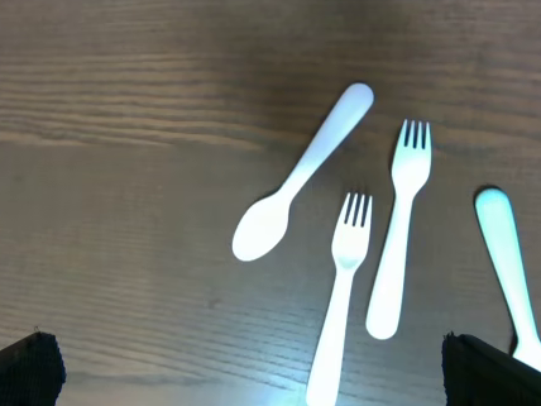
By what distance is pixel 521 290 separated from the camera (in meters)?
0.288

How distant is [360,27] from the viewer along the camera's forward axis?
0.324 meters

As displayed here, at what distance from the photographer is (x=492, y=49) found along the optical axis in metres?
0.310

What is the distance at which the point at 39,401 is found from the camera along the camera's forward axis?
8.4 cm

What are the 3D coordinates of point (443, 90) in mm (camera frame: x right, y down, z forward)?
(127, -83, 311)

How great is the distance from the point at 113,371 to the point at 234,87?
249mm

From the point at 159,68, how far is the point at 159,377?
0.252m

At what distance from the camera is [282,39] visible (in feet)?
1.086

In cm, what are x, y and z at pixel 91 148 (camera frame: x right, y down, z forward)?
(-15.3, -4.7, 34.3)

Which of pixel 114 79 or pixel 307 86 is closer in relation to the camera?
pixel 307 86

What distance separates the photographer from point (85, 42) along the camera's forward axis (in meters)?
0.354

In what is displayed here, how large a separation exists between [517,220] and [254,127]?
20.1 centimetres

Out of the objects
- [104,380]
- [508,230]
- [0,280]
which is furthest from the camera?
[0,280]

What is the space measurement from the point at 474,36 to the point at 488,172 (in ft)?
0.335

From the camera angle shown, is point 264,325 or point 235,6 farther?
point 235,6

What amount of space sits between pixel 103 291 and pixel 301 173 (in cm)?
18.8

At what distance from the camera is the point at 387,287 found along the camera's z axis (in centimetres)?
30.0

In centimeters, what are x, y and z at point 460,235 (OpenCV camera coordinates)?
(13.5, 2.4, 29.9)

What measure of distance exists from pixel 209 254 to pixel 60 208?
0.139 meters

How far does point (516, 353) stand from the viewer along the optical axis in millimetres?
285

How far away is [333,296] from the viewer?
12.03 inches

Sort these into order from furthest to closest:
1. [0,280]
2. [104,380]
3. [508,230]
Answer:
[0,280], [104,380], [508,230]
